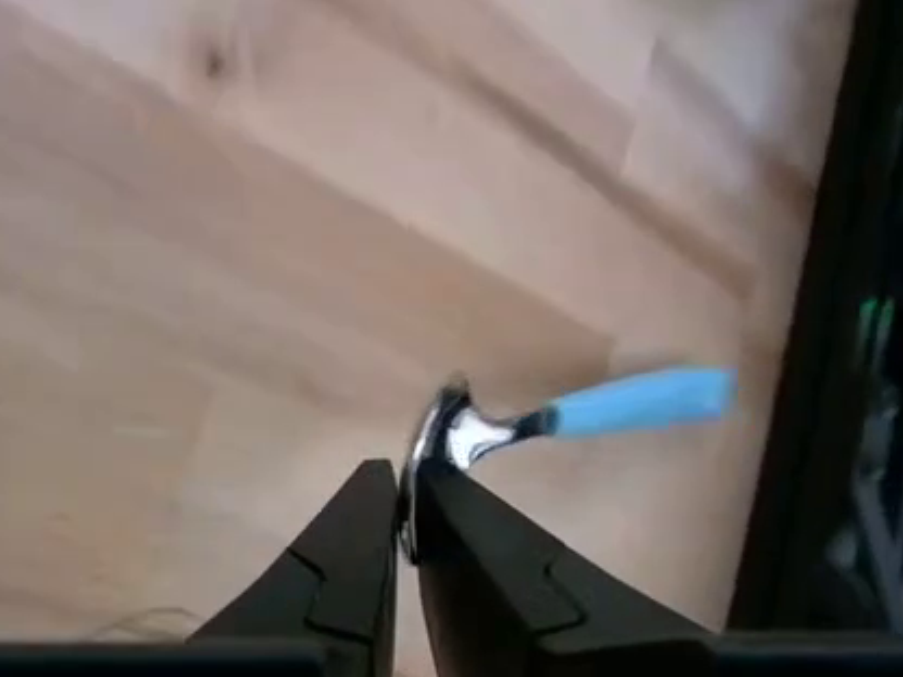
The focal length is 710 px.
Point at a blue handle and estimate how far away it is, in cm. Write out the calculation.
Pixel: (656, 400)
Edges: (639, 376), (647, 427)
Apparent span = √((647 − 639)² + (427 − 376)²) = 52 px
Real span ≈ 1.5 cm
Depth = focal length × real span ÷ apparent span = 710 × 1.5 ÷ 52 = 20.5 cm
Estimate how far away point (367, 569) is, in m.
0.07
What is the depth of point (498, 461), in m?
0.19
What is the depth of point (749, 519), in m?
0.24
